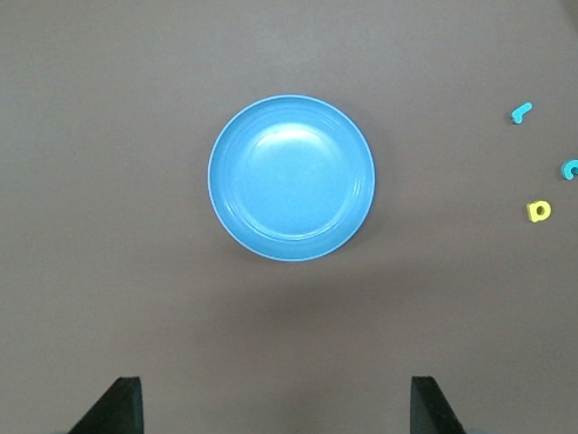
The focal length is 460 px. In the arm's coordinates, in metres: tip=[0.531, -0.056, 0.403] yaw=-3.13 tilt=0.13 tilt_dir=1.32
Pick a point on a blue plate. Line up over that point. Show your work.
Blue plate: at (291, 162)
Spot straight below the gripper: (309, 194)
Error right in the picture: about -0.021 m
Error up in the picture: about 0.039 m
Picture right, in the arm's axes = (cos(yaw), sin(yaw)) = (cos(-3.13), sin(-3.13)) = (-1.000, -0.012)
Picture up, in the arm's axes = (-sin(yaw), cos(yaw)) = (0.012, -1.000)
Move = error right * picture right + error up * picture up = -0.021 * (-1.000, -0.012) + 0.039 * (0.012, -1.000) = (0.021, -0.039) m
New position = tip + move = (0.531, -0.056) + (0.021, -0.039) = (0.552, -0.095) m
Length of the move = sqrt(0.021^2 + (-0.039)^2) = 0.044 m
Lined up before the move (within 0.02 m)? 0.044 >= 0.02, so no
